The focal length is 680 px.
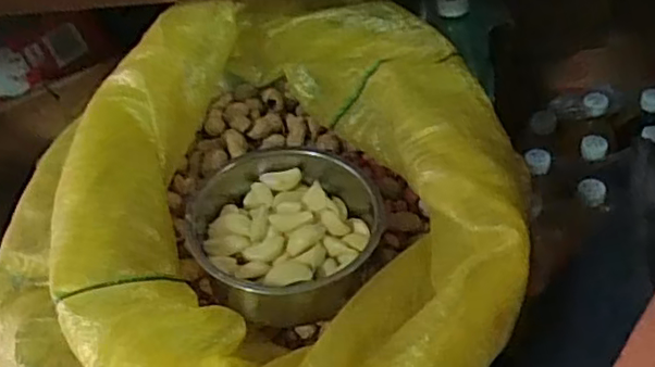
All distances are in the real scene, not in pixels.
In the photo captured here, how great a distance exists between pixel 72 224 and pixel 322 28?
26.3 centimetres

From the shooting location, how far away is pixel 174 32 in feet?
1.714

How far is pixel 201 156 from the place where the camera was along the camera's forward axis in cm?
52.7

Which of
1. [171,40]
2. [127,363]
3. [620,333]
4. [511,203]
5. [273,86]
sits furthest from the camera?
[620,333]

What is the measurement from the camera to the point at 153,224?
435mm

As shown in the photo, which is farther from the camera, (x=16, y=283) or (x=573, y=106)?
(x=573, y=106)

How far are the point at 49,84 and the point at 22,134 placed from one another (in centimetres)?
7.2

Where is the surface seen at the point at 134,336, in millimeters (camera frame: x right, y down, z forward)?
(-107, 85, 375)

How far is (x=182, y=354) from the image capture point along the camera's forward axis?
0.384m

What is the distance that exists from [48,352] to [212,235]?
0.418 ft

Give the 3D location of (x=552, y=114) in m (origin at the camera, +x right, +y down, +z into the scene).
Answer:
(0.275, -0.085, 0.831)

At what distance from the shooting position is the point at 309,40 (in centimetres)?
56.9

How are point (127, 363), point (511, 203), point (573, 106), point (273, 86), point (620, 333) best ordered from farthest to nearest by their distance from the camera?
point (573, 106) → point (620, 333) → point (273, 86) → point (511, 203) → point (127, 363)

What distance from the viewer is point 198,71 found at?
514 millimetres

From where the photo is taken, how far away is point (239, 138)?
0.546m

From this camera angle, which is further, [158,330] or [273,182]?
[273,182]

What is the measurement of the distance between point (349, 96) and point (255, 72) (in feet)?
0.363

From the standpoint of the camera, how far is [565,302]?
73.9 centimetres

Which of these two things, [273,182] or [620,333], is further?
[620,333]

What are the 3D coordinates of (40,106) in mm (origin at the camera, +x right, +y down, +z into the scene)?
(-334, -89, 790)

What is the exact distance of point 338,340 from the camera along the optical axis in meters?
0.387

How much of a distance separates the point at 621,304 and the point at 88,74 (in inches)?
25.31

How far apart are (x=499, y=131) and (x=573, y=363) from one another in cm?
37.1
